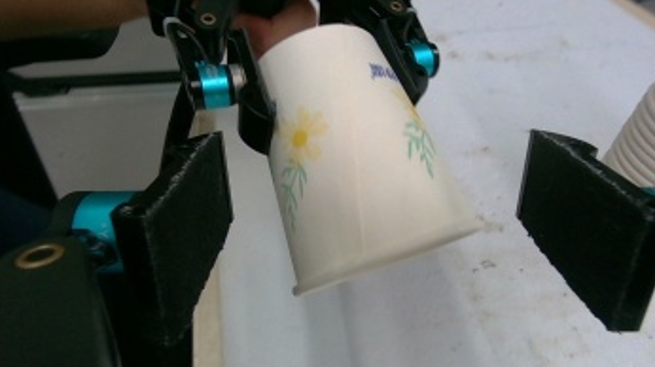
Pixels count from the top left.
1. Determine the physical width of the paper cup at (371, 203).
2.0 inches
